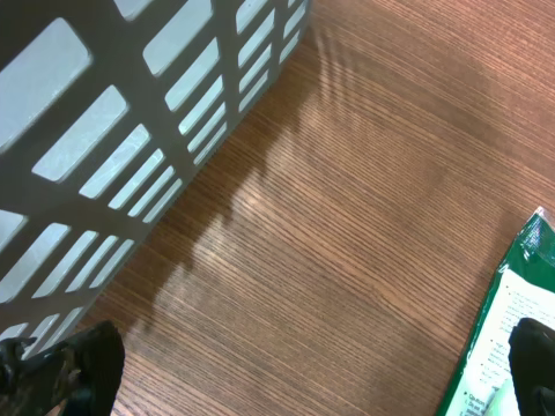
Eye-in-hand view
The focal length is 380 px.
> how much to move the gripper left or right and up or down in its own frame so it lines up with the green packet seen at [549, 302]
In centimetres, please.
14.1 centimetres to the right / 7.9 centimetres down
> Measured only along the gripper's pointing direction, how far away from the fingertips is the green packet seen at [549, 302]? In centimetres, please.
10.9 centimetres
